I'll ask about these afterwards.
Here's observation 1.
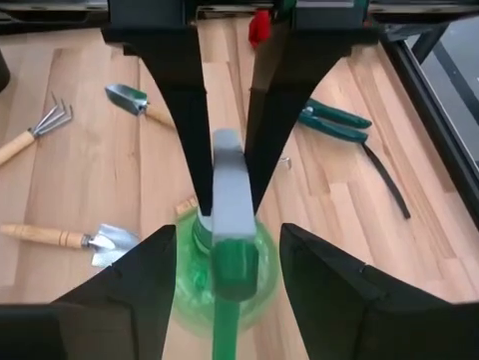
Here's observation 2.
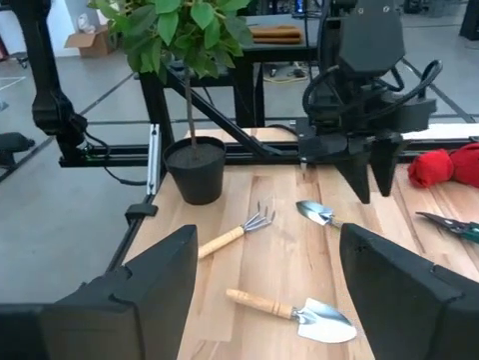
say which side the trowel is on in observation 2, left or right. right
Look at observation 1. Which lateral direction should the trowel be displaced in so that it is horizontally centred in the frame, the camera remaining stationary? right
